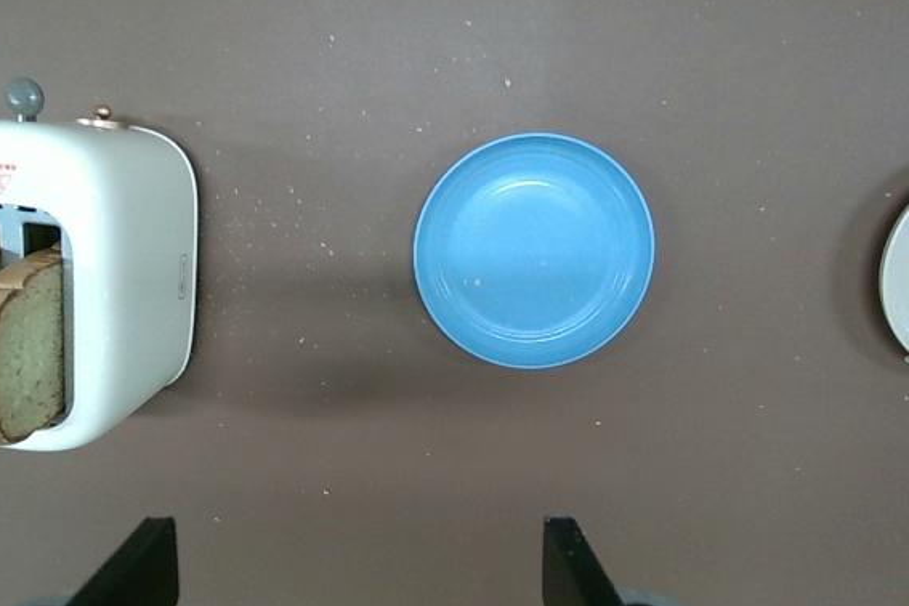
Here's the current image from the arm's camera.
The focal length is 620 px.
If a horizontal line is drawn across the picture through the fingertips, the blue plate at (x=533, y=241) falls above it.
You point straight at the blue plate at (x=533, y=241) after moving 12.2 centimetres to the right and 7.6 centimetres up.
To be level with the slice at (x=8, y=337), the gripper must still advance 18.9 centimetres.
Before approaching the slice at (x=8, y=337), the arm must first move 21.3 centimetres to the left and 2.2 centimetres up.
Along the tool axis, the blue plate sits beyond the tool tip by 37.5 centimetres.
